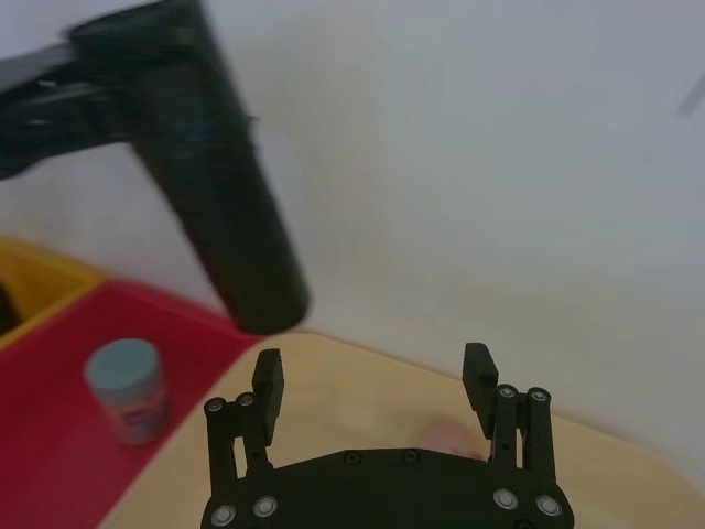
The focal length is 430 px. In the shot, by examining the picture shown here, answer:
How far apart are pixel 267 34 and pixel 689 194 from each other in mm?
245

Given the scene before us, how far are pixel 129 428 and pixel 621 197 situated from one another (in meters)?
0.38

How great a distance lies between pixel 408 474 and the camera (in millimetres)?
105

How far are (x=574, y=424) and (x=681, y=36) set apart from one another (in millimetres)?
246

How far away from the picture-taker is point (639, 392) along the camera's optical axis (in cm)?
28.3

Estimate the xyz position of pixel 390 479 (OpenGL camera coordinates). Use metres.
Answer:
(0.009, -0.052, -0.104)

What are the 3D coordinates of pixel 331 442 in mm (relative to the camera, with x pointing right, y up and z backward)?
(-21, -155, -376)

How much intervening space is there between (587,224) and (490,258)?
0.06m

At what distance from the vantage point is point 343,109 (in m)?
0.26

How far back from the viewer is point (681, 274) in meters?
0.23

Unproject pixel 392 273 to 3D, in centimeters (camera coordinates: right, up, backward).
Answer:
(2.8, -0.7, -31.9)

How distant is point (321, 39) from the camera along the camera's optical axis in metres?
0.24

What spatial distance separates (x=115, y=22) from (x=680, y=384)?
0.34 m

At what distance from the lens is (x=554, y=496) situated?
3.93 inches

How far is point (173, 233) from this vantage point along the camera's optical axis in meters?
0.40

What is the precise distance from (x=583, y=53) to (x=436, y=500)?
0.657ft

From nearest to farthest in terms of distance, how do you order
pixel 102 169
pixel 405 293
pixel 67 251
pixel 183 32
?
1. pixel 183 32
2. pixel 405 293
3. pixel 102 169
4. pixel 67 251

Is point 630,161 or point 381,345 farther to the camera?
point 381,345

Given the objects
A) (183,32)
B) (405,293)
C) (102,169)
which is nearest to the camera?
(183,32)

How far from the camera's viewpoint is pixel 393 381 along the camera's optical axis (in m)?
0.36

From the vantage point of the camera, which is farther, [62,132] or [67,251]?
[67,251]

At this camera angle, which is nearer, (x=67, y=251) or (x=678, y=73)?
(x=678, y=73)

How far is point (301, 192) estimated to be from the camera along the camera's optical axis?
0.32 metres
